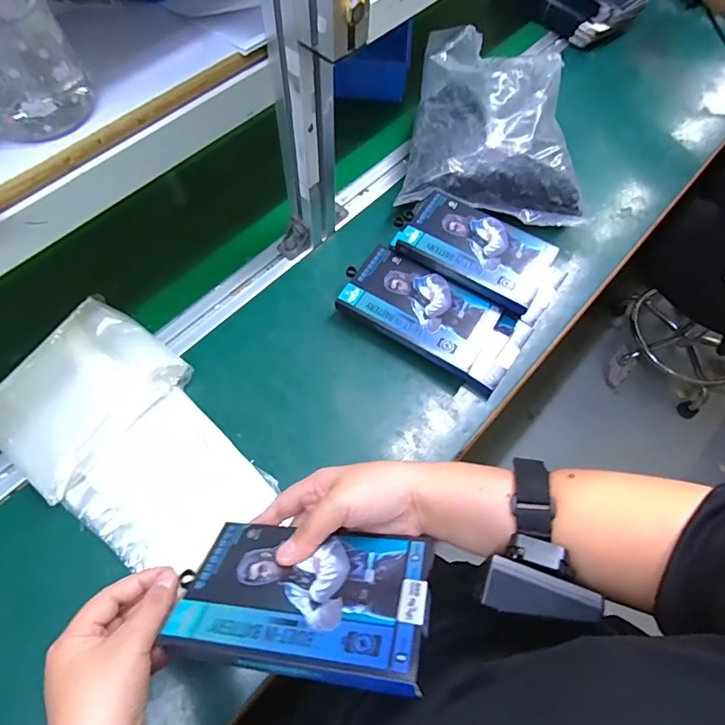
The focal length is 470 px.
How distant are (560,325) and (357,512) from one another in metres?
0.369

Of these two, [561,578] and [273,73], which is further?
[273,73]

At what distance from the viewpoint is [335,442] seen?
0.488m

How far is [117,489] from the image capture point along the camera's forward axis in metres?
0.460

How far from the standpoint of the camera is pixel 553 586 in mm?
277

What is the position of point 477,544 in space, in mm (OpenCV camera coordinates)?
(79, 126, 323)

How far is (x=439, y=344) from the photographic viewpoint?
503mm

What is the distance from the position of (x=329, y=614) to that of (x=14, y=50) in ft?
1.320

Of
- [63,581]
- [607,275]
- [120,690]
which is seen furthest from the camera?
[607,275]

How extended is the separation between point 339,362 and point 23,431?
315 mm

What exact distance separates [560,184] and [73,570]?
26.38 inches

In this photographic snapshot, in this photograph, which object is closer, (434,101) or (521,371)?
(521,371)

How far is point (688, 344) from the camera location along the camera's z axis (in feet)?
4.342

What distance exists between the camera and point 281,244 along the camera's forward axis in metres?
0.588

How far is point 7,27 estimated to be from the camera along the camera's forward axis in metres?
0.282

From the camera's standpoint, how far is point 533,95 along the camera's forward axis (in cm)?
59.5

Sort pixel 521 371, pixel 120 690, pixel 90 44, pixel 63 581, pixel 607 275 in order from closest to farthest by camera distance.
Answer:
1. pixel 120 690
2. pixel 90 44
3. pixel 63 581
4. pixel 521 371
5. pixel 607 275

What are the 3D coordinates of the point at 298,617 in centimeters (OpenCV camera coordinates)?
(-4.1, 16.1, 29.4)

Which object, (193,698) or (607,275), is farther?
(607,275)

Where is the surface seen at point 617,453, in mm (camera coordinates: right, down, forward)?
(740, 264, 1351)

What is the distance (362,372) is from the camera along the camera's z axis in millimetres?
519

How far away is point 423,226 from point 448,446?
257mm

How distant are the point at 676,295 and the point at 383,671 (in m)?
1.106
